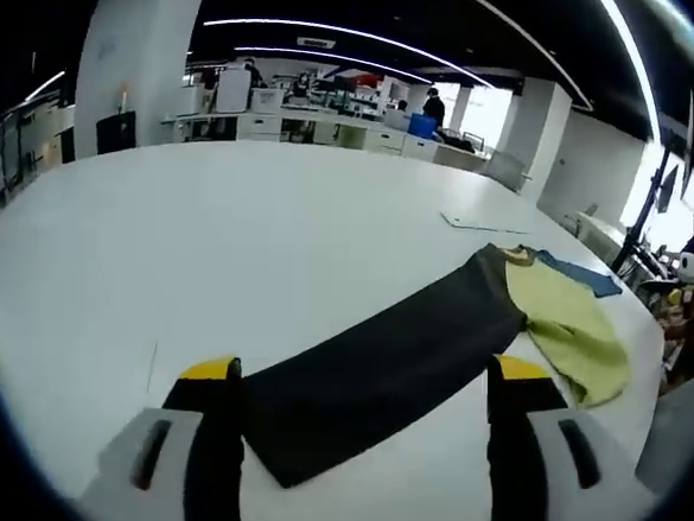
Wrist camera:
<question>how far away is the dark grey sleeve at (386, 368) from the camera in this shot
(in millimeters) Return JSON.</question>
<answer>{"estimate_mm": 192}</answer>
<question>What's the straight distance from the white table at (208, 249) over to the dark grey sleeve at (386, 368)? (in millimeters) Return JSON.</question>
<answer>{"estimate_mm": 243}</answer>
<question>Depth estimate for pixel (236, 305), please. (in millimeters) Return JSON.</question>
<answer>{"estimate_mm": 220}</answer>
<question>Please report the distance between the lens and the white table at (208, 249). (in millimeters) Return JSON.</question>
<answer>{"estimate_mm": 276}</answer>
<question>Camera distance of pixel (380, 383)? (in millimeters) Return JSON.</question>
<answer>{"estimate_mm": 179}</answer>
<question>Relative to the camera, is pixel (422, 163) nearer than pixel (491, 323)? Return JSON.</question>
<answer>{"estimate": false}</answer>
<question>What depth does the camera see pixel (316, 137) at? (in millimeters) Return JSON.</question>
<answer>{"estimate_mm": 4397}</answer>
